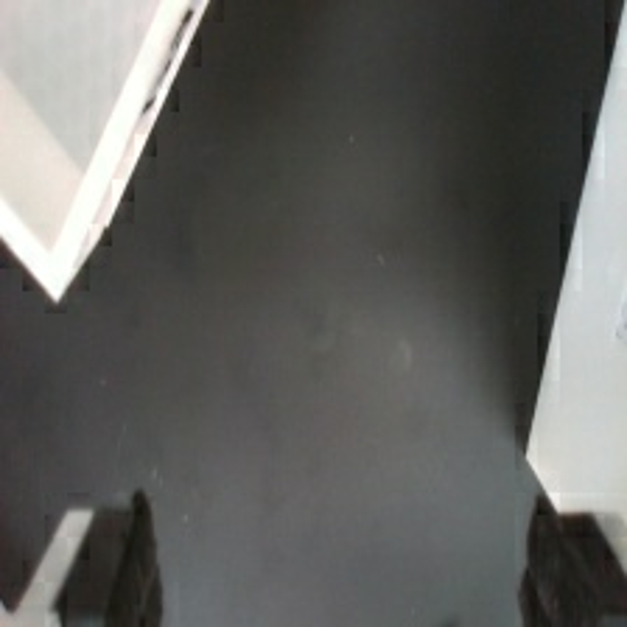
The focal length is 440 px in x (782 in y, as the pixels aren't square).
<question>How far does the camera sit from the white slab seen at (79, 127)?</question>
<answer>145 mm.</answer>
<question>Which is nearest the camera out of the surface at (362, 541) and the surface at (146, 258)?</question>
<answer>The surface at (146, 258).</answer>
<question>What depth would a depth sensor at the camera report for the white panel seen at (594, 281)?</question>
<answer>177 mm.</answer>
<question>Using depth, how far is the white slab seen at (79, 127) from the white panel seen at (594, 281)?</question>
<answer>193 mm.</answer>
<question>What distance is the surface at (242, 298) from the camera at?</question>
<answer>163 mm.</answer>
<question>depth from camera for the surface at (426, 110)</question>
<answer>158 mm.</answer>
